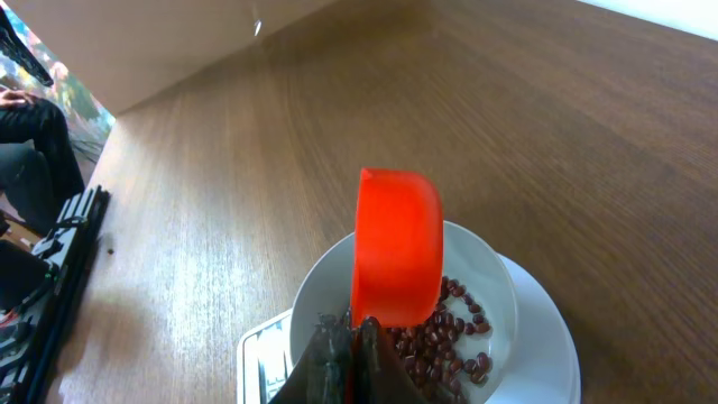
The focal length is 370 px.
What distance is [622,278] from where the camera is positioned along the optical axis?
23.8 centimetres

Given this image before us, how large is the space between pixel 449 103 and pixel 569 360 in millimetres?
313

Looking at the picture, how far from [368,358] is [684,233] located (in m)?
0.28

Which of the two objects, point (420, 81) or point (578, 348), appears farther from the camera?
point (420, 81)

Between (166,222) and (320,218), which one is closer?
(320,218)

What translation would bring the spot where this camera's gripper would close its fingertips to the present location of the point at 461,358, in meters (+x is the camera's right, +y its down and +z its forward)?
(0.059, 0.052, 0.106)

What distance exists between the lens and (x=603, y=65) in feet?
1.25

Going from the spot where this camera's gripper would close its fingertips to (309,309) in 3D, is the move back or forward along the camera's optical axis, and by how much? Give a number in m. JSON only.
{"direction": "forward", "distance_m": 0.119}

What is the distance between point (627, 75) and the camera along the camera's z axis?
35.9 cm

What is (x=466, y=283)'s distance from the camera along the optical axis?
223mm

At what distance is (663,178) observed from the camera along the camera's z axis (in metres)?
0.27

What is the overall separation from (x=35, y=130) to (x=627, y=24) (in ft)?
6.58

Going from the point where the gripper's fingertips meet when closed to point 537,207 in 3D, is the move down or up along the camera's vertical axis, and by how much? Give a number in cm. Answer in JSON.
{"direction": "up", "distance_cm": 3.0}

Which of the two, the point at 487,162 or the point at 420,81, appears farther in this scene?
the point at 420,81

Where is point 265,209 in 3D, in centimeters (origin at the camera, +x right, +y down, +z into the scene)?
(-10.4, 0.9, 41.8)

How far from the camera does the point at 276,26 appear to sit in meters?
0.83

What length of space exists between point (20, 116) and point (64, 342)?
65.36 inches

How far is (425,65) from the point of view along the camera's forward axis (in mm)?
509

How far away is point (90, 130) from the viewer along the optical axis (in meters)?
2.30

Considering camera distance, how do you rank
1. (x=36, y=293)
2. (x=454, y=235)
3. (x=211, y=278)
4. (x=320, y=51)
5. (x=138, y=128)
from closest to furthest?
1. (x=454, y=235)
2. (x=211, y=278)
3. (x=36, y=293)
4. (x=320, y=51)
5. (x=138, y=128)

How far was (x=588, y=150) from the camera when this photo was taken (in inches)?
12.41

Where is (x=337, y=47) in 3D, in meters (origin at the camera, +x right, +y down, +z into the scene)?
(-0.034, -0.280, 0.662)

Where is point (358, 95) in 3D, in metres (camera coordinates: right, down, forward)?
(0.004, -0.149, 0.516)

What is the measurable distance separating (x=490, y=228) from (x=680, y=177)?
14.1cm

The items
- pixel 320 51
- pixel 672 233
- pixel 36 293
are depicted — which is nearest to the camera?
pixel 672 233

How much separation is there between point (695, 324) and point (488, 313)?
119mm

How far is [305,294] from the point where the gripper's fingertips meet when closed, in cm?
12.6
